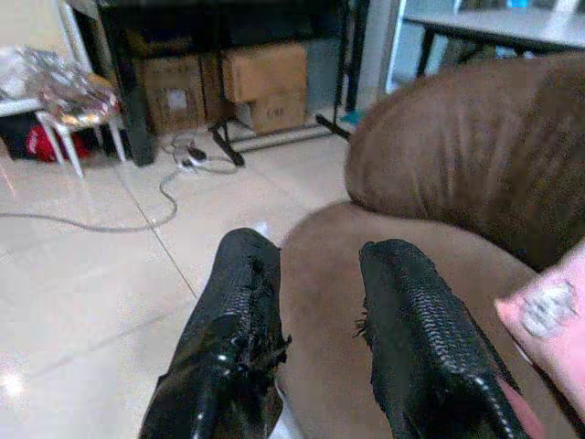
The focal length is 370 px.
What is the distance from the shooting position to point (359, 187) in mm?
827

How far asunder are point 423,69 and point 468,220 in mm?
552

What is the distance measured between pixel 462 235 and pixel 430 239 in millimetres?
86

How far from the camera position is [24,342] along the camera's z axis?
994mm

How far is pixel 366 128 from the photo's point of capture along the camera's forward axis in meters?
0.791

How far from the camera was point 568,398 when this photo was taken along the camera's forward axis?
459 millimetres

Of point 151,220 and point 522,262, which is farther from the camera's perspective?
point 151,220

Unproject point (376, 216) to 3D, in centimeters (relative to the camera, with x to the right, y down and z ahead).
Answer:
(18.3, 0.1, 82.6)

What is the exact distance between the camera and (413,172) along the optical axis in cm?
78.3

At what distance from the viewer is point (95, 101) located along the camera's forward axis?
157.1cm

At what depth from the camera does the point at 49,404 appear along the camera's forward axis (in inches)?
34.15

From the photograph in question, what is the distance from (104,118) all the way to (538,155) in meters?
1.599

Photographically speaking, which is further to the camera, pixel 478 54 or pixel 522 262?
pixel 478 54

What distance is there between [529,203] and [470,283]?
0.670ft

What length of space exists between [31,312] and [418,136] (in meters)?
1.158

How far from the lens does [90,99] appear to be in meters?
1.556

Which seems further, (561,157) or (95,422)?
(95,422)

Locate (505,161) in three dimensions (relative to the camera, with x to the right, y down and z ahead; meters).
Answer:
(0.413, -0.107, 0.723)

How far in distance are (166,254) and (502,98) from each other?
1086mm

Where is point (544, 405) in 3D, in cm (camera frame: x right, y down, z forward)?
(31.7, 24.0, 47.0)

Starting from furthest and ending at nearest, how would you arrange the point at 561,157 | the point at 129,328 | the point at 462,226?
the point at 129,328
the point at 462,226
the point at 561,157

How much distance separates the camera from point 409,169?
781mm

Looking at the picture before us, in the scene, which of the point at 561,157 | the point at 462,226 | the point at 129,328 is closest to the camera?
the point at 561,157
